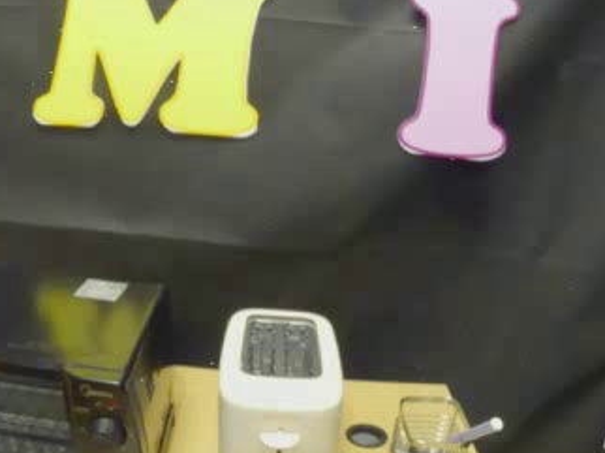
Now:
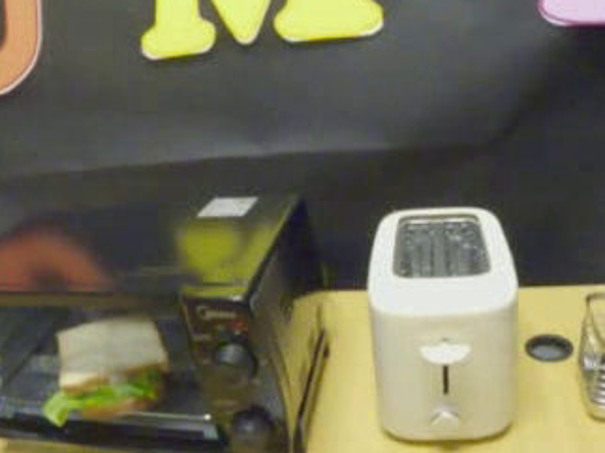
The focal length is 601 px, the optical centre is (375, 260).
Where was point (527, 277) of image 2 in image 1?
[352, 374]
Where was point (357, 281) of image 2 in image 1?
[206, 363]
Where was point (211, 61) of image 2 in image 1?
[94, 135]
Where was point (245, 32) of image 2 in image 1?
[130, 115]
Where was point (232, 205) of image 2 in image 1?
[104, 289]
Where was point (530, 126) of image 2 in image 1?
[370, 236]
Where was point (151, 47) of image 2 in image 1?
[41, 112]
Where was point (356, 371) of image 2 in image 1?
[198, 439]
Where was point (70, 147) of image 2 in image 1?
out of view
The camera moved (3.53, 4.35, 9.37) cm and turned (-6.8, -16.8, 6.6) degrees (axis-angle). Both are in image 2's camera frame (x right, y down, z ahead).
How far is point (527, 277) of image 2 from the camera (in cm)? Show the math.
In image 1: (352, 374)
Lens distortion: too large to triangulate
Estimated depth ≈ 88.1 cm
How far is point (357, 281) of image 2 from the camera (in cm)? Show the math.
In image 1: (206, 363)
Lens distortion: too large to triangulate
Estimated depth ≈ 92.0 cm
